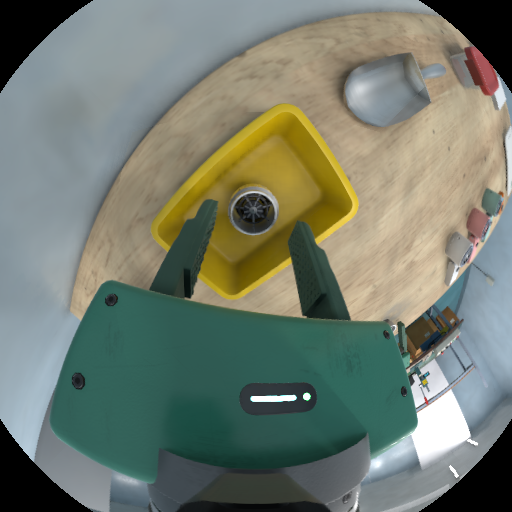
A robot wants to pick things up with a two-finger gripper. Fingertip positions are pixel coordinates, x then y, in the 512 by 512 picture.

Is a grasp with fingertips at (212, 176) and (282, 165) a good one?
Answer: No

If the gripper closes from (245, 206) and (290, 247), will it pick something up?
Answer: No

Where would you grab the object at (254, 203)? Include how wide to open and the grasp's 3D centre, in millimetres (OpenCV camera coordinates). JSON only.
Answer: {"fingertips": [[218, 209], [285, 199]], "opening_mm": 68, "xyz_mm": [-4, -52, 178]}

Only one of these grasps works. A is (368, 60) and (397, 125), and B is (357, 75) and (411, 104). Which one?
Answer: A

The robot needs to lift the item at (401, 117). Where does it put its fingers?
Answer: [[361, 61], [399, 124]]

